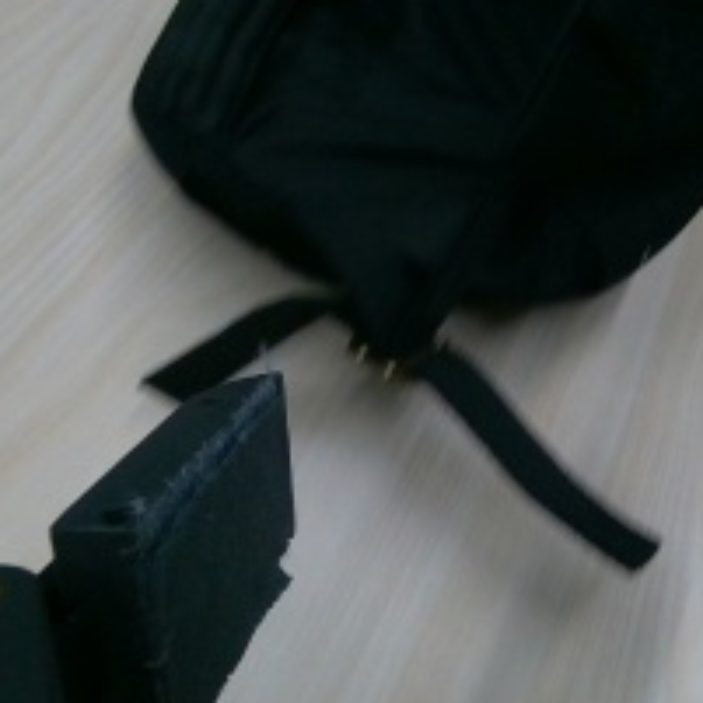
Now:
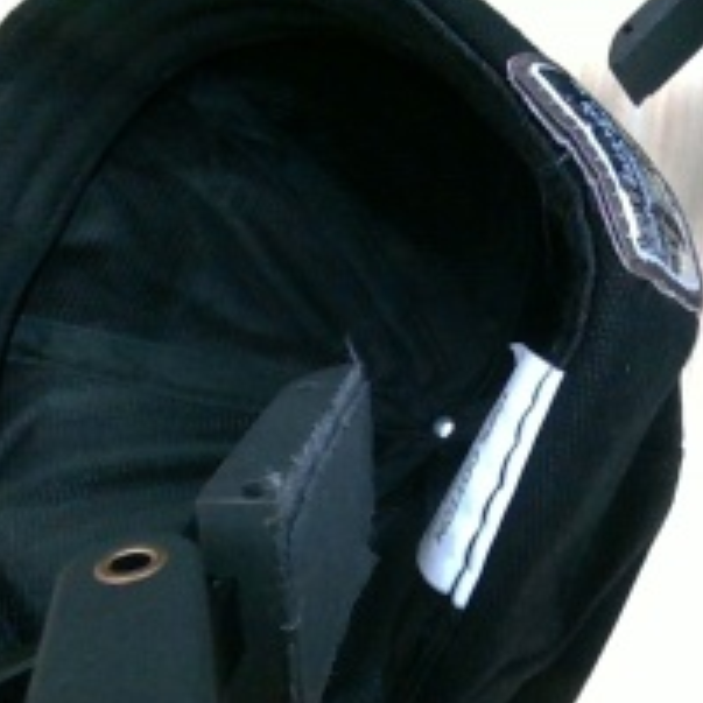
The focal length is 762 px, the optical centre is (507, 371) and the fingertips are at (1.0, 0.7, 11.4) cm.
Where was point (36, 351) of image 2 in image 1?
[292, 55]
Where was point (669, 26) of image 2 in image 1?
out of view
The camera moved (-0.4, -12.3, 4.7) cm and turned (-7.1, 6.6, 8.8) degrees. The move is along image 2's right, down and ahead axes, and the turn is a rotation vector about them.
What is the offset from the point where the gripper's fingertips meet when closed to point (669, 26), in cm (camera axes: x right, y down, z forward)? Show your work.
Same point in image 1: out of view, so can't triangulate
Depth by eye: about 22.3 cm
Right of the camera = (x - centre x) * depth / focal length = (669 - 507) * 22.3 / 762 = 4.7 cm
Down from the camera = (y - centre y) * depth / focal length = (26 - 371) * 22.3 / 762 = -10.1 cm
From the fingertips = (right, down, depth) - fingertips = (4.7, -10.1, 22.3) - (1.0, 0.7, 11.4) = (3.7, -10.8, 10.9) cm
Would closing now pinch that exact spot? no
